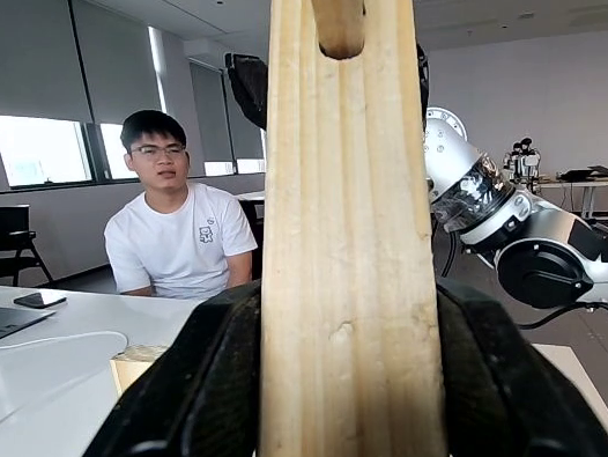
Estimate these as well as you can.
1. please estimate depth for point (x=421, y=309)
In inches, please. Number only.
2.7
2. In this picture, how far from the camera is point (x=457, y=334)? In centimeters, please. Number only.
6.2
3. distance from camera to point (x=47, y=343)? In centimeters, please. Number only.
77.3
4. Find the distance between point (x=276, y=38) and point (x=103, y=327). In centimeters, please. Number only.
89.4
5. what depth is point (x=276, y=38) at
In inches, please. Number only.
3.8
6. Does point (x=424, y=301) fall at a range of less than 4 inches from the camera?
yes
